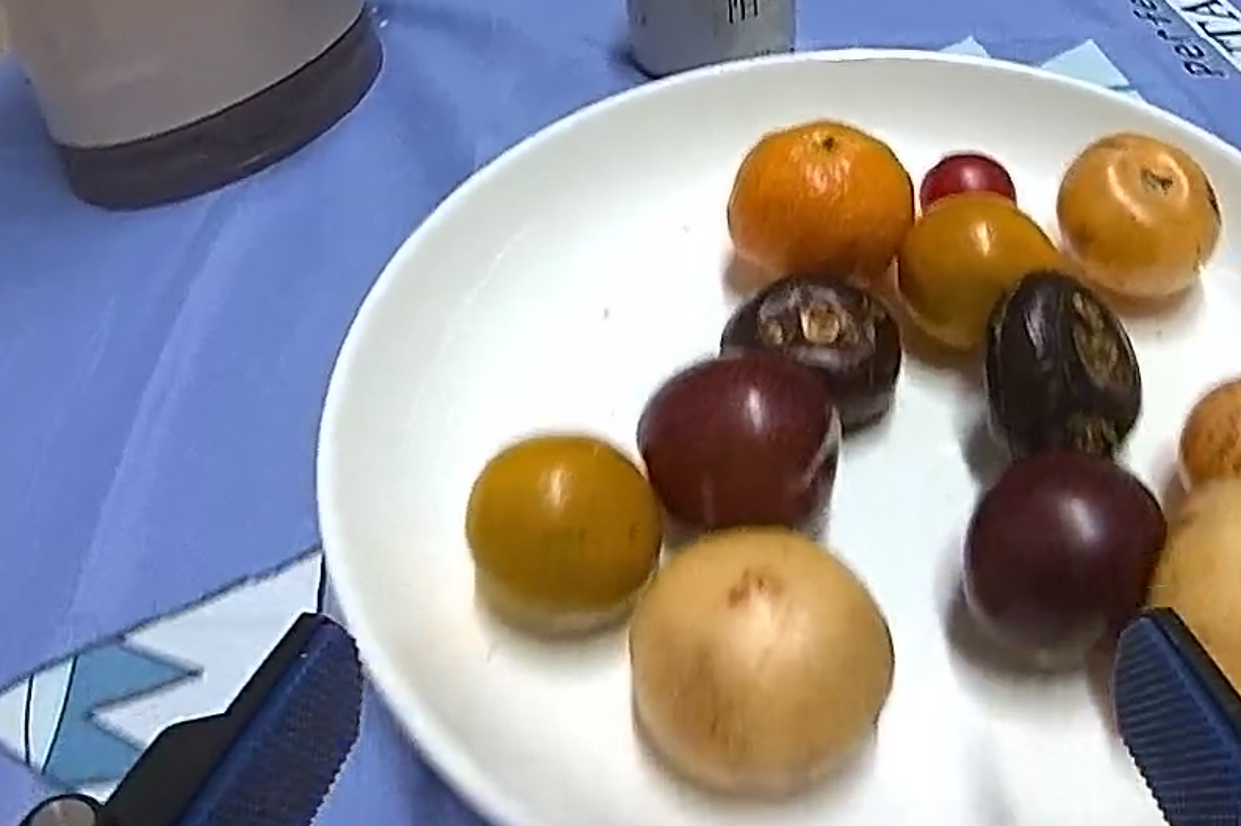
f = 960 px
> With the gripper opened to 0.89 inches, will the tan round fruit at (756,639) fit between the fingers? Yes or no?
no
